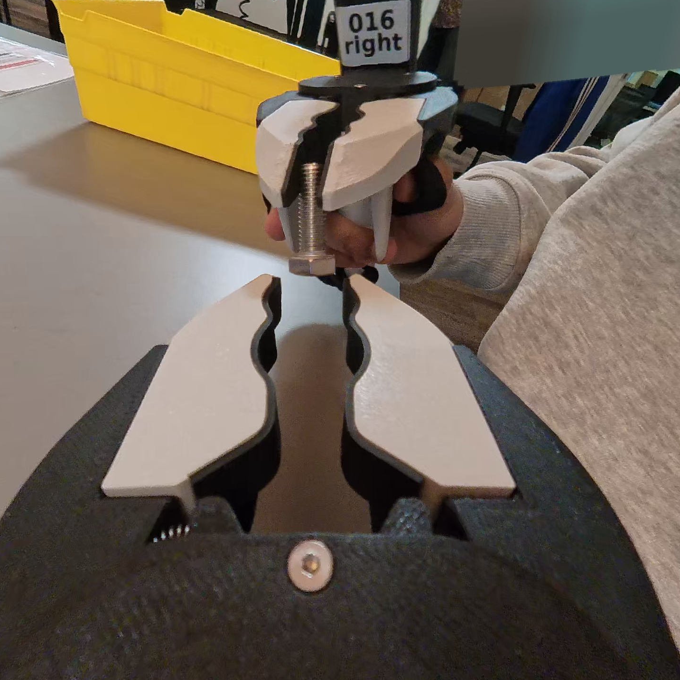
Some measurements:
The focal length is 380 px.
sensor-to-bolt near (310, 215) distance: 12.5 centimeters
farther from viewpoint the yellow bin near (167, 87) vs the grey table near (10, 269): the yellow bin
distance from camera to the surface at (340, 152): 11.9 centimeters
